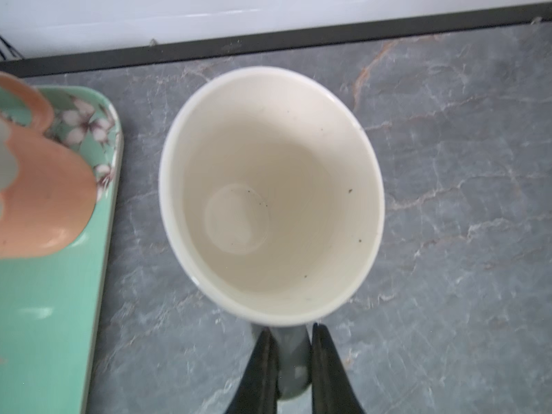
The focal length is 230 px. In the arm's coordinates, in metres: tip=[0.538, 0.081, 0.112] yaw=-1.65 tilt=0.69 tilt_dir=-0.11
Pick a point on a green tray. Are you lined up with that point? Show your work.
Green tray: pixel (39, 295)
Going straight down, the gripper lands at: (291, 301)
Offset right in the picture ≈ -0.202 m
Offset up in the picture ≈ 0.002 m
Picture right, in the arm's axes = (cos(yaw), sin(yaw)) = (cos(-1.65), sin(-1.65)) = (-0.079, -0.997)
Picture up, in the arm's axes = (-sin(yaw), cos(yaw)) = (0.997, -0.079)
Move = offset right × picture right + offset up × picture up = -0.202 × (-0.079, -0.997) + 0.002 × (0.997, -0.079) = (0.018, 0.201) m
New position = tip + move = (0.538, 0.081) + (0.018, 0.201) = (0.556, 0.282) m
Length of the move = √(0.018² + 0.201²) = 0.202 m
Lined up (within 0.02 m)? 0.202 ≥ 0.02, so no
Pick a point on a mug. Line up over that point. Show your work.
Mug: pixel (32, 181)
Going straight down, the gripper lands at: (291, 301)
Offset right in the picture ≈ -0.166 m
Offset up in the picture ≈ 0.073 m
Picture right, in the arm's axes = (cos(yaw), sin(yaw)) = (cos(-1.65), sin(-1.65)) = (-0.079, -0.997)
Picture up, in the arm's axes = (-sin(yaw), cos(yaw)) = (0.997, -0.079)
Move = offset right × picture right + offset up × picture up = -0.166 × (-0.079, -0.997) + 0.073 × (0.997, -0.079) = (0.086, 0.160) m
New position = tip + move = (0.538, 0.081) + (0.086, 0.160) = (0.624, 0.241) m
Length of the move = √(0.086² + 0.160²) = 0.182 m
Lined up to begin with (within 0.02 m)? 0.182 ≥ 0.02, so no
